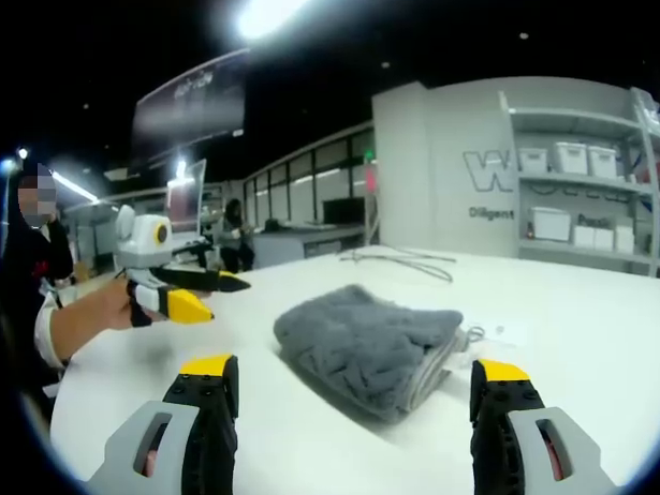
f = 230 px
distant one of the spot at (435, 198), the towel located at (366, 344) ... The spot at (435, 198).
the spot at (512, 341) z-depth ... 21.3 centimetres.
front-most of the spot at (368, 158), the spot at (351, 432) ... The spot at (351, 432).
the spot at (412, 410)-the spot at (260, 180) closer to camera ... The spot at (412, 410).
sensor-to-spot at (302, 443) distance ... 13.1 centimetres.
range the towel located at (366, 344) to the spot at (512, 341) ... 21.8 centimetres.
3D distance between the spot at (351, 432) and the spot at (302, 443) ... 4.2 centimetres.
